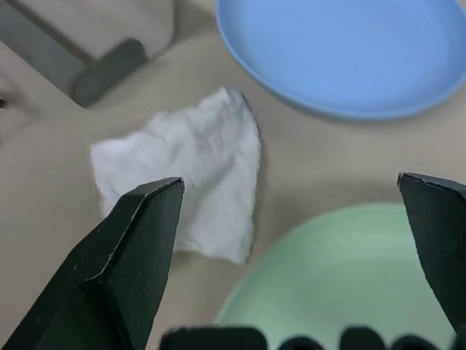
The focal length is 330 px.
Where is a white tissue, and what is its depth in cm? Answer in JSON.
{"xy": [204, 144], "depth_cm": 19.0}
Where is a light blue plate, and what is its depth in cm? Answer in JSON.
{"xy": [351, 35], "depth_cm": 24.7}
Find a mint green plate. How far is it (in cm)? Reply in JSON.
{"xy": [344, 269], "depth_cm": 16.2}
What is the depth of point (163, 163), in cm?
18.1
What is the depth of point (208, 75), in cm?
21.7
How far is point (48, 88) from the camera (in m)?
0.205
